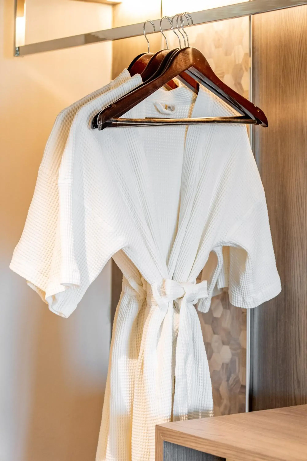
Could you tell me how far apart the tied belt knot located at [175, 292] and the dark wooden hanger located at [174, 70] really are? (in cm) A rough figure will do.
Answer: roughly 56 centimetres
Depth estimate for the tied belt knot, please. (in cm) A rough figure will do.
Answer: Looks like 205 centimetres.
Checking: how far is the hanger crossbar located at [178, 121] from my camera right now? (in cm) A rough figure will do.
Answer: That's 204 centimetres.
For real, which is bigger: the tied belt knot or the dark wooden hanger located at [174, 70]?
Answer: I think the dark wooden hanger.
